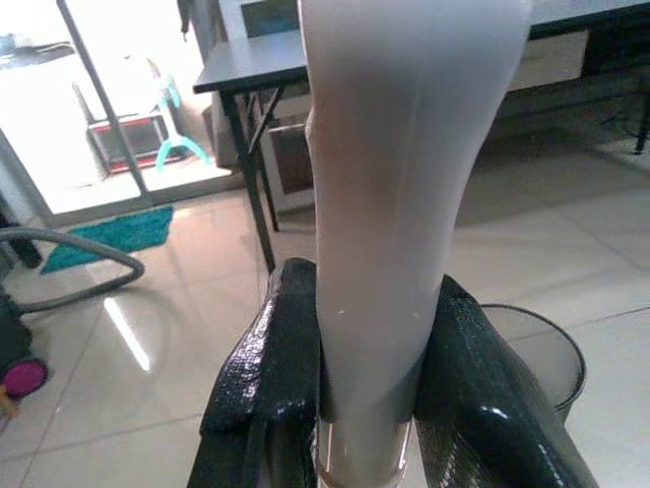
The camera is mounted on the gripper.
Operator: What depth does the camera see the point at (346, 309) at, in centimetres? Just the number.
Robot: 6.1
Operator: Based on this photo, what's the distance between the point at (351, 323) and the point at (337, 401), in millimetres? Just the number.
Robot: 18
